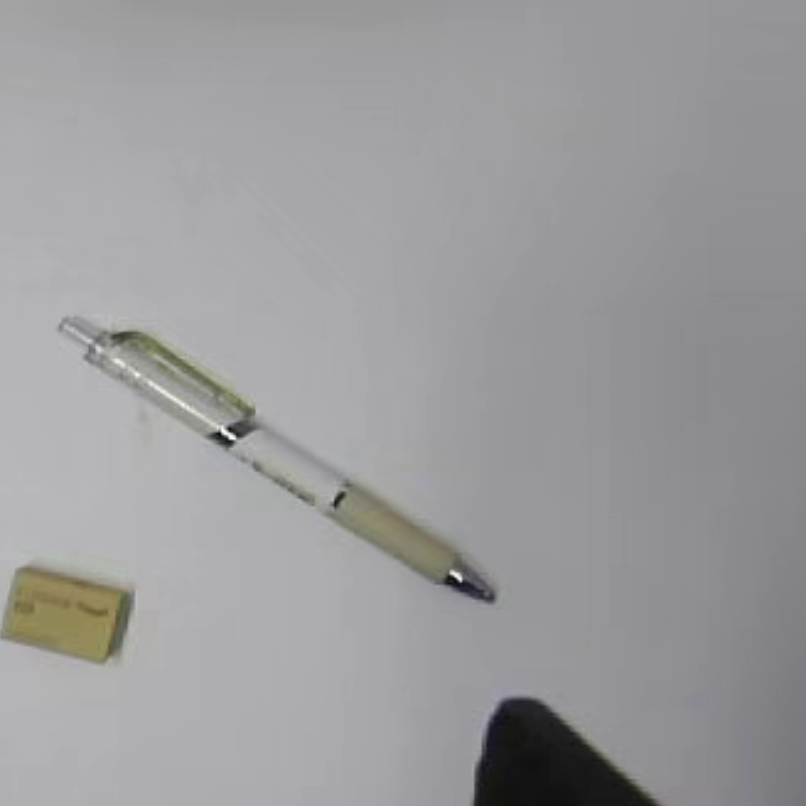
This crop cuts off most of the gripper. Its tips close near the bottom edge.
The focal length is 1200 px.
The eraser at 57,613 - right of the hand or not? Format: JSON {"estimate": false}
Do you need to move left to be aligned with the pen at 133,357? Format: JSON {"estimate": true}
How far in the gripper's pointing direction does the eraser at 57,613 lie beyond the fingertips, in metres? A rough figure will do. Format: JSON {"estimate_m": 0.21}
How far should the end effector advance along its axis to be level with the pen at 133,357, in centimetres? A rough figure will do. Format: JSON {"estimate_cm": 23}
